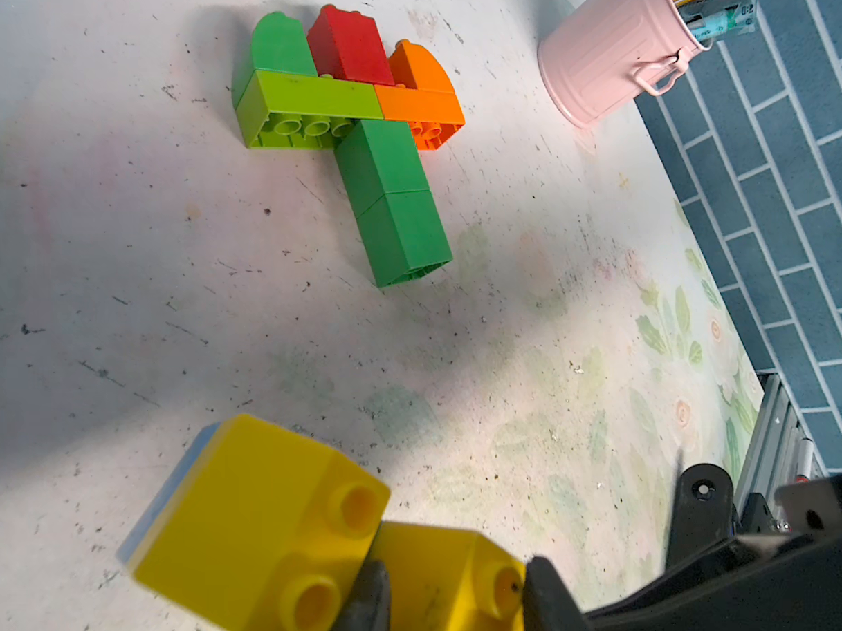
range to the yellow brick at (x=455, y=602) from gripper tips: 0.015 metres
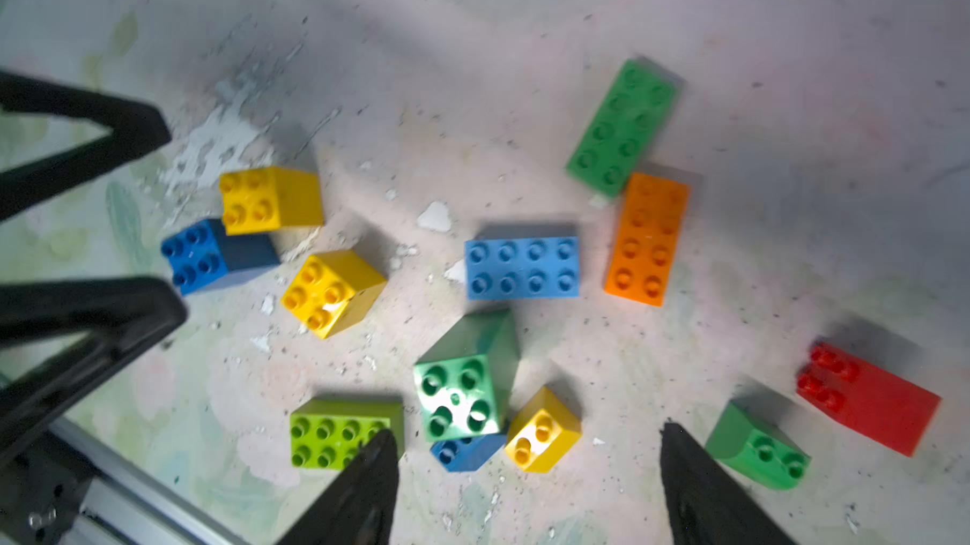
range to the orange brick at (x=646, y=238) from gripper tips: 0.131 metres
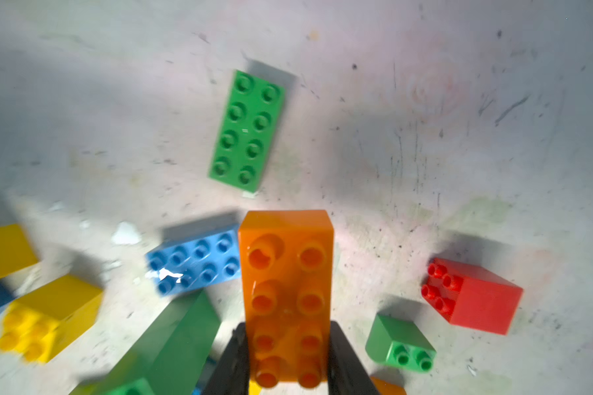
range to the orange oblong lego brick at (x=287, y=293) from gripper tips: 0.029 metres
